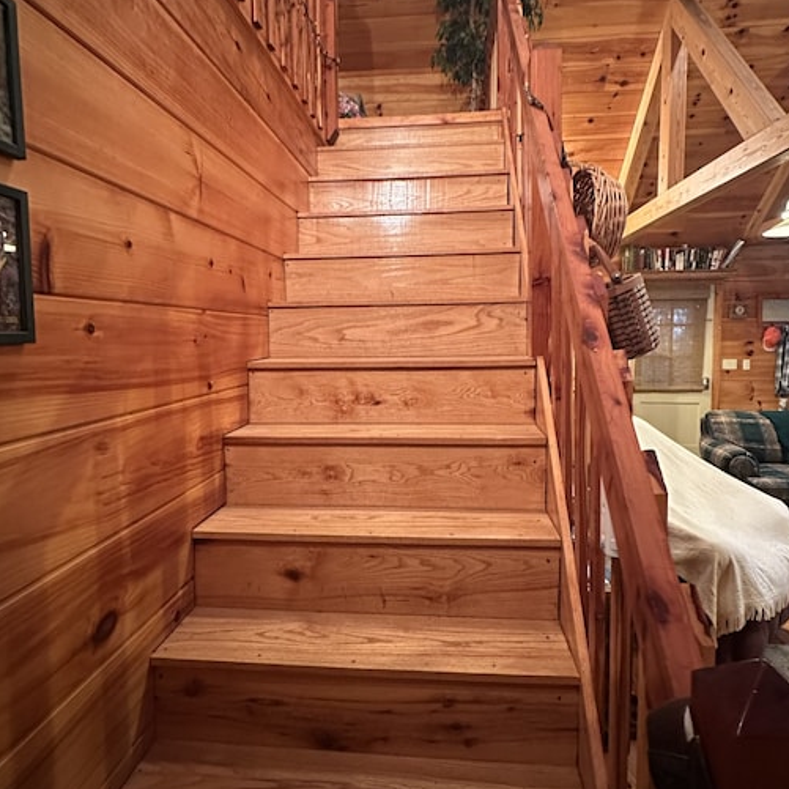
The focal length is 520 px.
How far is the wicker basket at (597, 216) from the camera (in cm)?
147.9
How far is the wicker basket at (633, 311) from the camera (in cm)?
133.9
